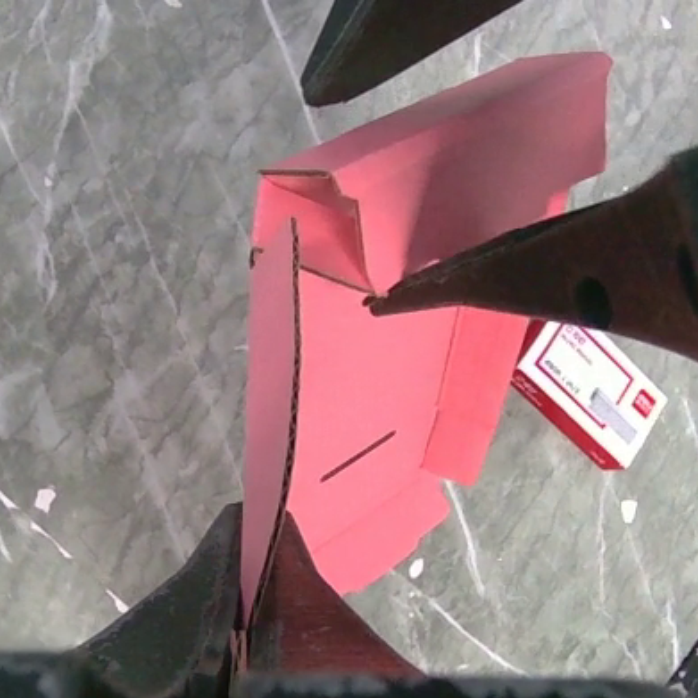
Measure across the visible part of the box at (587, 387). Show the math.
True span ≈ 4.1 cm
Endpoints: (553, 424), (622, 351)
Span in pixels = √((622 − 553)² + (424 − 351)²) = 100 px
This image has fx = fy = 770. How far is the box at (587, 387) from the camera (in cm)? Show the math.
Distance from the camera = focal length × true span / span in pixels = 770 × 4.1 / 100 = 31.6 cm
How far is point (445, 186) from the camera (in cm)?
15.5
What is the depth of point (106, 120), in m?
0.26
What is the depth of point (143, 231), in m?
0.27
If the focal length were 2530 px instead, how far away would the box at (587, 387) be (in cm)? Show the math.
Distance from the camera = focal length × true span / span in pixels = 2530 × 4.1 / 100 = 103.7 cm
